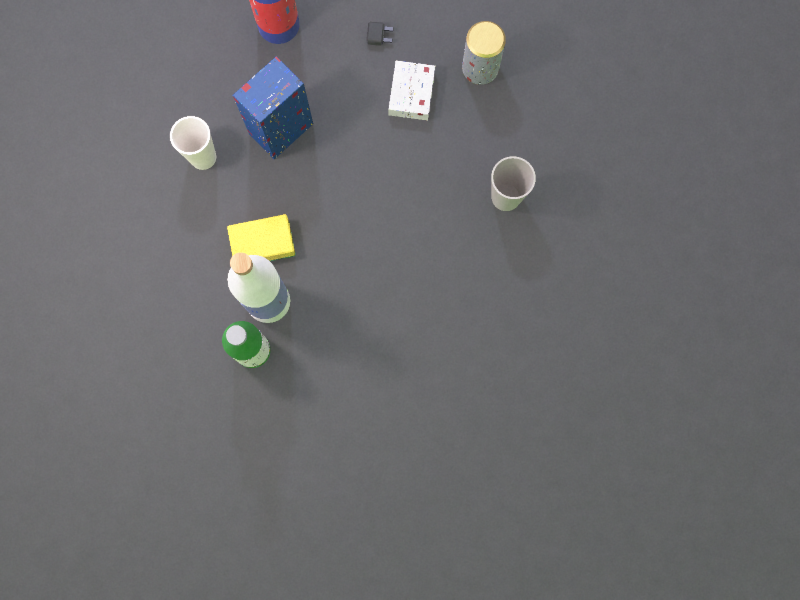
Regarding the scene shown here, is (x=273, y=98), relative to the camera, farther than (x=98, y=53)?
No

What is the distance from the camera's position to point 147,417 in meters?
1.651

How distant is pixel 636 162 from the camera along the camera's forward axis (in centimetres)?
173.4

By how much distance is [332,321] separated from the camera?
168.1 cm

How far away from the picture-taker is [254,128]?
1.642 m

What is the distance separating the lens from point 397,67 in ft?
5.691

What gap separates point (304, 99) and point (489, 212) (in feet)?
1.226

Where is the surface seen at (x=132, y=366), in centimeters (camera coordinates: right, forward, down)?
(-45.4, 166.6, 11.3)

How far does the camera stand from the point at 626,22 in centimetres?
178.3

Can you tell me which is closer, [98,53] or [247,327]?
[247,327]

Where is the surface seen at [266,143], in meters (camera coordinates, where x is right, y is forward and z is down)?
(-0.226, 1.662, -0.265)

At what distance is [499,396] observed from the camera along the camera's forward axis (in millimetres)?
1658

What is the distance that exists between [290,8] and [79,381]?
28.71 inches

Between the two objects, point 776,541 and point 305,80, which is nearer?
point 776,541

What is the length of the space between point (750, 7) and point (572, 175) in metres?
0.462

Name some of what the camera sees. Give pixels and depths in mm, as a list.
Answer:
- bottle (246,344): 1523 mm
- can (483,52): 1641 mm

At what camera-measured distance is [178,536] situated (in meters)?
1.615

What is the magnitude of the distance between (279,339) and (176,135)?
38.4 centimetres
